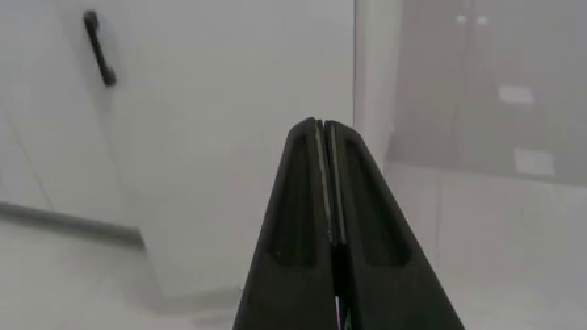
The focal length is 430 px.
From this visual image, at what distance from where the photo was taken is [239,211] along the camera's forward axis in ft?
2.783

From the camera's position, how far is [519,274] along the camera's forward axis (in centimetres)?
101.9

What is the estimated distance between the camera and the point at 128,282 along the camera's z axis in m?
1.045

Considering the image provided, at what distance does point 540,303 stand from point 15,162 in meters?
1.261

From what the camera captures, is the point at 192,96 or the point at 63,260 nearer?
the point at 192,96

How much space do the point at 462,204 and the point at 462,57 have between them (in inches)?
16.08

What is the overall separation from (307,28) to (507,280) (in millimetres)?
765

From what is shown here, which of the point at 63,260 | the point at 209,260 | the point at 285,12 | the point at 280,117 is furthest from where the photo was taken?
the point at 63,260

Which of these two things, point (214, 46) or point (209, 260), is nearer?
point (214, 46)

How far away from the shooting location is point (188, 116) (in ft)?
2.409

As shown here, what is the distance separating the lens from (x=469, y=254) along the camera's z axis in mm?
1073

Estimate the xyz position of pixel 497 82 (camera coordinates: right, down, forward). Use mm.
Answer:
(558, -227, 1169)

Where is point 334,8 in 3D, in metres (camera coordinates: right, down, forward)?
(0.058, -0.221, 0.601)

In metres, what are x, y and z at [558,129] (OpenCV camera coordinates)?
(0.737, -0.099, 1.187)

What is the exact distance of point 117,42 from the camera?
2.156ft

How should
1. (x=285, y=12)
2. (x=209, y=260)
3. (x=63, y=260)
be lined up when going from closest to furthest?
(x=285, y=12) < (x=209, y=260) < (x=63, y=260)

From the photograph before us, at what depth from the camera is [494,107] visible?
47.60 inches

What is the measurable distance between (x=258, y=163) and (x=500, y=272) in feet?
2.144

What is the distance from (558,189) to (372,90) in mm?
818

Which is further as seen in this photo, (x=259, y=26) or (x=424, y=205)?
(x=424, y=205)

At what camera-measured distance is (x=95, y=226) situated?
3.877ft

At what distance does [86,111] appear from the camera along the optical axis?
0.862 metres

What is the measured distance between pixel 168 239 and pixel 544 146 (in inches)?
41.44
